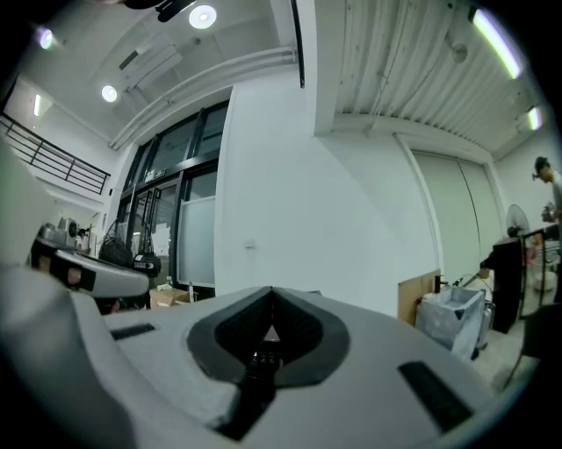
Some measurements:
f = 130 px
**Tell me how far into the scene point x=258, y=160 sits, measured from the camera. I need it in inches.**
About 54.2 inches

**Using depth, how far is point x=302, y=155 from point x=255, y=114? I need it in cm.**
About 105.8 centimetres

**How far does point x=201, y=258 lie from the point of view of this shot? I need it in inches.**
About 64.4 inches

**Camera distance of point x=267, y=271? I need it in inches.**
About 44.4 inches

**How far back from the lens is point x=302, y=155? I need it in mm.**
About 1298 millimetres

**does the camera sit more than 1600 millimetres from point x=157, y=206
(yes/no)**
Yes

